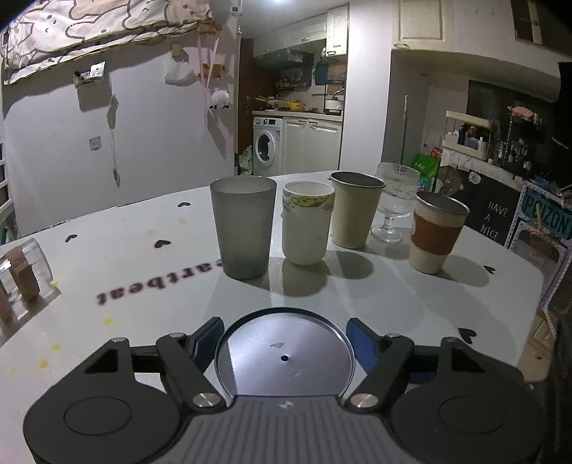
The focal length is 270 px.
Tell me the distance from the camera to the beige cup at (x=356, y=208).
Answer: 14.2in.
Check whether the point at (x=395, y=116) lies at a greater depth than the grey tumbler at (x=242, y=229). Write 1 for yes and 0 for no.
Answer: 1
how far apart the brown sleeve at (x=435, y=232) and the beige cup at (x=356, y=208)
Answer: 4.5in.
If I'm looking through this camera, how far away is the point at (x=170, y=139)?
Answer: 40.3in.
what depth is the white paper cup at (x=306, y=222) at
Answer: 12.3in.
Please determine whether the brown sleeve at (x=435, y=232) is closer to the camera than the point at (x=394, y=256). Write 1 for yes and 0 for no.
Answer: 1
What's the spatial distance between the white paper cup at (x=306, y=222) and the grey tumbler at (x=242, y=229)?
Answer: 3.0in.
